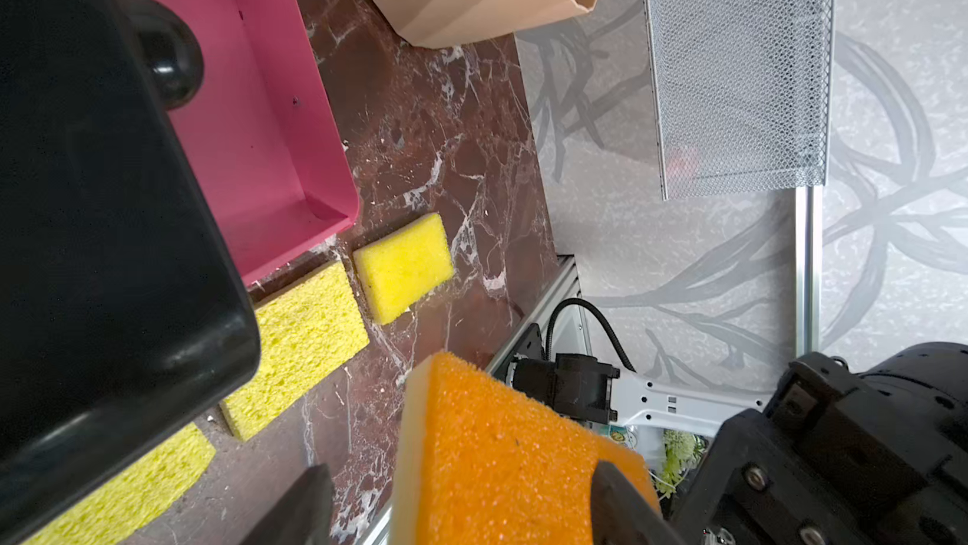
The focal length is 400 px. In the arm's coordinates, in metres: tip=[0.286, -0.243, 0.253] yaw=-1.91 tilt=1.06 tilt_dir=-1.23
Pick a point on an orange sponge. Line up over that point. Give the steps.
Orange sponge: pixel (491, 524)
Where the gripper would land: (443, 477)
Gap right in the image ≈ 0.009 m
Gap up in the image ≈ -0.012 m
Image right, in the arm's axes = (cos(yaw), sin(yaw)) = (cos(-1.91), sin(-1.91)) = (-0.333, -0.943)
Image up, in the arm's axes = (-sin(yaw), cos(yaw)) = (0.943, -0.333)
Move = gap right × image right + gap up × image up = 0.009 × (-0.333, -0.943) + (-0.012) × (0.943, -0.333) = (-0.014, -0.004) m
Goal = tip + move = (0.286, -0.243) + (-0.014, -0.004) = (0.272, -0.247) m
Length of the move = √((-0.014)² + (-0.004)²) = 0.015 m
Already lined up (within 0.02 m)? 0.015 < 0.02, so yes
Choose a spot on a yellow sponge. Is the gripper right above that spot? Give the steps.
Yellow sponge: pixel (405, 266)
Where the gripper would land: (443, 477)
Gap right in the image ≈ 0.206 m (as if seen from straight overhead; perspective puts the point's pixel left of the landing spot)
Gap up in the image ≈ 0.077 m
Image right, in the arm's axes = (cos(yaw), sin(yaw)) = (cos(-1.91), sin(-1.91)) = (-0.333, -0.943)
Image up, in the arm's axes = (-sin(yaw), cos(yaw)) = (0.943, -0.333)
Move = gap right × image right + gap up × image up = 0.206 × (-0.333, -0.943) + 0.077 × (0.943, -0.333) = (0.004, -0.220) m
Goal = tip + move = (0.286, -0.243) + (0.004, -0.220) = (0.290, -0.463) m
Length of the move = √(0.004² + (-0.220)²) = 0.220 m
Lined up (within 0.02 m)? 0.220 ≥ 0.02, so no
